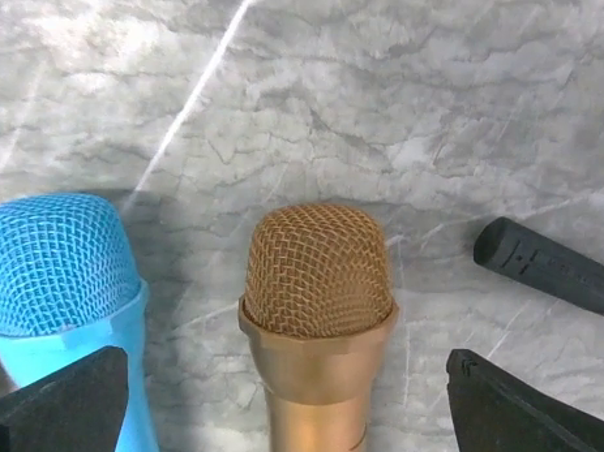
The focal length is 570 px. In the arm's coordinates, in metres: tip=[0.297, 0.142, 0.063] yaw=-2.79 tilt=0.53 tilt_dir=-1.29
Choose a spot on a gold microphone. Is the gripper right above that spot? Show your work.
Gold microphone: at (317, 305)
Where the gripper would land: (284, 338)
Offset right in the picture ≈ 0.009 m
Offset up in the picture ≈ 0.010 m
Picture right, in the arm's axes = (cos(yaw), sin(yaw)) = (cos(-2.79), sin(-2.79)) = (-0.939, -0.344)
Picture up, in the arm's axes = (-sin(yaw), cos(yaw)) = (0.344, -0.939)
Move = offset right · picture right + offset up · picture up = 0.009 · (-0.939, -0.344) + 0.010 · (0.344, -0.939) = (-0.005, -0.012) m
Target = tip + move = (0.297, 0.142) + (-0.005, -0.012) = (0.292, 0.130) m
Length of the move = √((-0.005)² + (-0.012)²) = 0.013 m
Lined up (within 0.02 m)? 0.013 < 0.02, so yes
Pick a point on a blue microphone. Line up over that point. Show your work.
Blue microphone: at (59, 288)
Where the gripper would land: (284, 338)
Offset right in the picture ≈ -0.061 m
Offset up in the picture ≈ 0.016 m
Picture right, in the arm's axes = (cos(yaw), sin(yaw)) = (cos(-2.79), sin(-2.79)) = (-0.939, -0.344)
Picture up, in the arm's axes = (-sin(yaw), cos(yaw)) = (0.344, -0.939)
Move = offset right · picture right + offset up · picture up = -0.061 · (-0.939, -0.344) + 0.016 · (0.344, -0.939) = (0.063, 0.006) m
Target = tip + move = (0.297, 0.142) + (0.063, 0.006) = (0.360, 0.148) m
Length of the move = √(0.063² + 0.006²) = 0.063 m
Lined up before moving (within 0.02 m)? 0.063 ≥ 0.02, so no
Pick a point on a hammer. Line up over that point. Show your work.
Hammer: at (517, 253)
Where the gripper would land: (284, 338)
Offset right in the picture ≈ 0.079 m
Offset up in the picture ≈ 0.015 m
Picture right, in the arm's axes = (cos(yaw), sin(yaw)) = (cos(-2.79), sin(-2.79)) = (-0.939, -0.344)
Picture up, in the arm's axes = (-sin(yaw), cos(yaw)) = (0.344, -0.939)
Move = offset right · picture right + offset up · picture up = 0.079 · (-0.939, -0.344) + 0.015 · (0.344, -0.939) = (-0.069, -0.041) m
Target = tip + move = (0.297, 0.142) + (-0.069, -0.041) = (0.228, 0.101) m
Length of the move = √((-0.069)² + (-0.041)²) = 0.080 m
Lined up before moving (within 0.02 m)? 0.080 ≥ 0.02, so no
